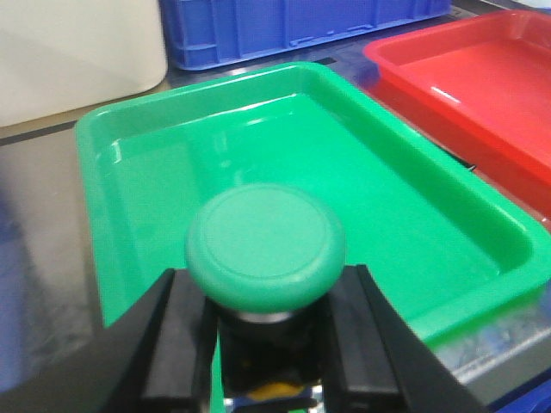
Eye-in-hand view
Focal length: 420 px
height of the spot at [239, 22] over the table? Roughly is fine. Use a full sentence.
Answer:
Relative to the table, the height of the spot at [239, 22] is 5 cm.
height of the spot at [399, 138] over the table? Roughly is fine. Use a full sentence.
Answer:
Measured up from the table, the spot at [399, 138] is at 2 cm.
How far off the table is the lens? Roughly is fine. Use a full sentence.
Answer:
The camera is 22 cm above the table.
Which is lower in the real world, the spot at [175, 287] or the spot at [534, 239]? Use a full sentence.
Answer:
The one that's lower is the spot at [534, 239].
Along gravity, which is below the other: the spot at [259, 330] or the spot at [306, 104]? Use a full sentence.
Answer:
The one that's lower is the spot at [306, 104].
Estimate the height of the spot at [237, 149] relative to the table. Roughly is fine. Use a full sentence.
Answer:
The spot at [237, 149] is 0 cm above the table.
